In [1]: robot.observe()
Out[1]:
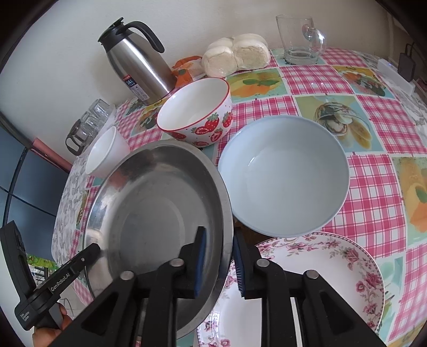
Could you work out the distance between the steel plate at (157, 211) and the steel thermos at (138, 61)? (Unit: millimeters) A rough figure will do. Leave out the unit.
374

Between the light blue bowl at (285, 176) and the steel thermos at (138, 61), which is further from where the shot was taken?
steel thermos

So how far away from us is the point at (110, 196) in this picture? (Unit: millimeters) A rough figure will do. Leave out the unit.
214

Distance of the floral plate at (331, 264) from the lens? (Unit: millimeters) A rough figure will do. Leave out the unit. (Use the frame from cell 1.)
112

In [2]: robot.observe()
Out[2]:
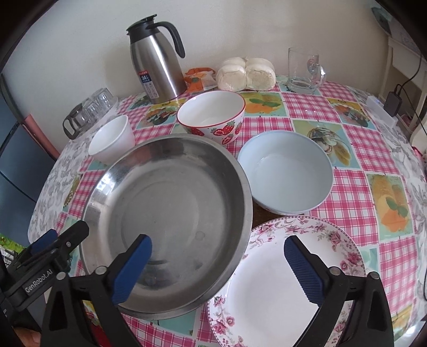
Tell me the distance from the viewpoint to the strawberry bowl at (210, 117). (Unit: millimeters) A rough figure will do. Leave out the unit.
304

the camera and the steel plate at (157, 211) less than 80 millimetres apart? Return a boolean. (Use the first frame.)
false

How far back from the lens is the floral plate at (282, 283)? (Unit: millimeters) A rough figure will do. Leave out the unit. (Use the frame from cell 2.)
150

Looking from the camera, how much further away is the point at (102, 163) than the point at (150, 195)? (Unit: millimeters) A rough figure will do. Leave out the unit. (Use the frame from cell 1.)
55

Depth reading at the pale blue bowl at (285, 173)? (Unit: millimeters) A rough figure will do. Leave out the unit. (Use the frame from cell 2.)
197

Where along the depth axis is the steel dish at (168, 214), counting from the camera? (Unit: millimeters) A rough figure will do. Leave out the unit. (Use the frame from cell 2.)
196

